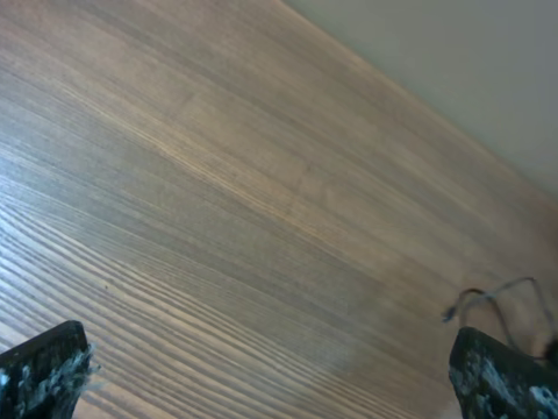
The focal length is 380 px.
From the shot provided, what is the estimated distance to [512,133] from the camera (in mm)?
690

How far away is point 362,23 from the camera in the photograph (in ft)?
2.013

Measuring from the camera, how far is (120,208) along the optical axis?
34.6cm

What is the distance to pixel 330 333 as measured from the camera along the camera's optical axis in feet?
1.290

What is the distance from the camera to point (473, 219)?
598mm

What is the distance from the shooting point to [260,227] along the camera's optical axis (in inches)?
16.08

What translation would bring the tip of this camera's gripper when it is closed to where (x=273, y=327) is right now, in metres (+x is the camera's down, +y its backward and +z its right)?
(0.081, -0.272, -0.003)

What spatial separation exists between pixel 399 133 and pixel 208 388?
46.8 centimetres

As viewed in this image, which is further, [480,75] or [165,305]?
[480,75]

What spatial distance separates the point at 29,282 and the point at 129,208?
0.100 m

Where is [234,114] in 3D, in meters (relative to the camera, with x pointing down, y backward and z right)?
(-0.115, -0.459, -0.055)

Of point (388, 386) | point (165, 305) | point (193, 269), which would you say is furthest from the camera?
point (388, 386)

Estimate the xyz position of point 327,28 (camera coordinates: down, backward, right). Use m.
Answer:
(-0.303, -0.631, 0.081)

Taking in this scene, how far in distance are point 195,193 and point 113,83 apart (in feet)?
0.493

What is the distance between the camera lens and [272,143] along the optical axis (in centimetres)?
46.8

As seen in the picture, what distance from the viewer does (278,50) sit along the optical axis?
0.551m

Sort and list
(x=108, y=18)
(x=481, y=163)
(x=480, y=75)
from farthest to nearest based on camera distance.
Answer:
(x=481, y=163), (x=480, y=75), (x=108, y=18)

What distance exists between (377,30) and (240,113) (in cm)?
31.0

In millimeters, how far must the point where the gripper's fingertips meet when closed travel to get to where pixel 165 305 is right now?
258

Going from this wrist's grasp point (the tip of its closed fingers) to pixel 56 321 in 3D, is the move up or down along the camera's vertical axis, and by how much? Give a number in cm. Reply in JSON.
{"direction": "down", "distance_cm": 5.3}

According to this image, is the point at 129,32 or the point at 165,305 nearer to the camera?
the point at 165,305

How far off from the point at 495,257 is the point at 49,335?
2.079ft

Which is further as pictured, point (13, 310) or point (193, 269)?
point (193, 269)

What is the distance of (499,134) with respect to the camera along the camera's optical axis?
698mm

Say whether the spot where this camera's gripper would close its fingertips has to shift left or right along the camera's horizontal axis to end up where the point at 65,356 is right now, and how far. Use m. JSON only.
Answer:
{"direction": "left", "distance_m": 0.046}

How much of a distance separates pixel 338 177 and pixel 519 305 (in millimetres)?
339

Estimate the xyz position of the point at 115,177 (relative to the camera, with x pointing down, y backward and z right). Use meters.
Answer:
(-0.031, -0.357, -0.156)
